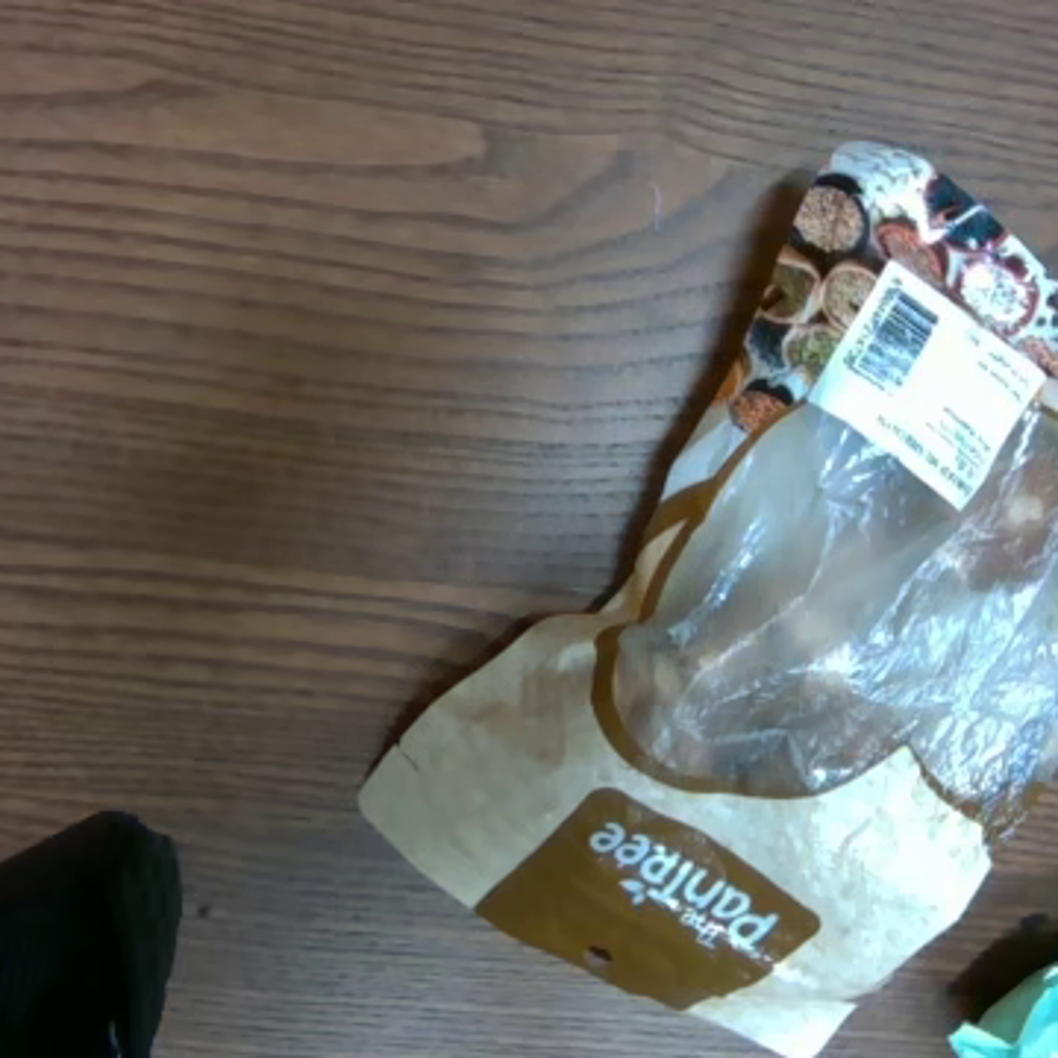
is the white barcode sticker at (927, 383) less than 100 mm across
(yes/no)
yes
Where the white barcode sticker is the reference, is the snack bag at (712, 789) right or left of it in the photo?
left
In the image, going from the snack bag at (712, 789) to the white barcode sticker, is the direction up or down?
up
